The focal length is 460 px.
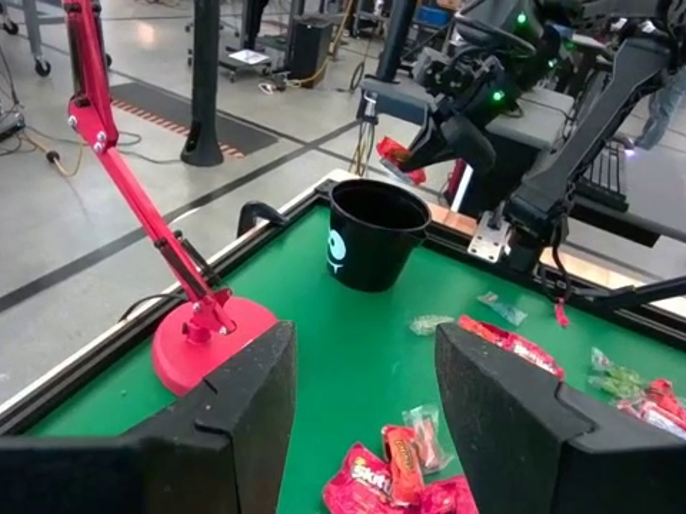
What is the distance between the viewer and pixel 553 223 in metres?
0.686

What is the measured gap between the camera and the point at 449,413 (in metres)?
0.097

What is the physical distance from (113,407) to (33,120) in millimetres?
3073

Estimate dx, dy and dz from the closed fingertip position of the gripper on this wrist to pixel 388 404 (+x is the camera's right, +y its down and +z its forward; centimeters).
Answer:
(4.3, 14.3, 40.0)

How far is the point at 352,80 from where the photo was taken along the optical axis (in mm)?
4828

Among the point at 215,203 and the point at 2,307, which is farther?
the point at 215,203

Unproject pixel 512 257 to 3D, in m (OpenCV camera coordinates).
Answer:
(0.276, 0.001, 0.767)

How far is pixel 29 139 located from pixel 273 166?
4.670 ft

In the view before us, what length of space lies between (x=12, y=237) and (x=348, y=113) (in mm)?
2887

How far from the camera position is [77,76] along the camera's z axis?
402 mm

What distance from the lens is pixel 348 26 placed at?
5.617 meters

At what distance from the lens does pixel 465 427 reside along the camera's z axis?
0.089 m

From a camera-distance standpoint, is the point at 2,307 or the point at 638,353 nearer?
the point at 638,353

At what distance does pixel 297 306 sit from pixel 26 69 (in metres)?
3.931

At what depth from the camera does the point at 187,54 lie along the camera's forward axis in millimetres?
4590

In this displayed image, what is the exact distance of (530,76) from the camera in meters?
0.502

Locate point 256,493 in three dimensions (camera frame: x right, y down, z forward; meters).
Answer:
(-0.013, 0.036, 0.068)

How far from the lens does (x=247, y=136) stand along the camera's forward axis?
3.253 metres

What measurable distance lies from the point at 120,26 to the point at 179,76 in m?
1.623

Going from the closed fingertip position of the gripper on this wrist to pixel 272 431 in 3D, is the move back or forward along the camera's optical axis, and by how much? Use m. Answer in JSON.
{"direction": "back", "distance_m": 0.033}

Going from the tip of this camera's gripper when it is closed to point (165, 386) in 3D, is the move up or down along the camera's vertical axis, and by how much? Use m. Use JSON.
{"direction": "down", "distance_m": 0.113}

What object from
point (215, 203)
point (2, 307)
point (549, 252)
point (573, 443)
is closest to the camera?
point (573, 443)

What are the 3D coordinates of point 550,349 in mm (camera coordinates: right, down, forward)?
(287, 128, 648)

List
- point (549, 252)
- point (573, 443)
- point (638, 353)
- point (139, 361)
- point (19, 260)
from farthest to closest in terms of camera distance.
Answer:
point (19, 260) → point (549, 252) → point (638, 353) → point (139, 361) → point (573, 443)

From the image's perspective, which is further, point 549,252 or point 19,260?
point 19,260

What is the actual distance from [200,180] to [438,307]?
7.232 ft

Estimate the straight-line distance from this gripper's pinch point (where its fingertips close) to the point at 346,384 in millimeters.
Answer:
430
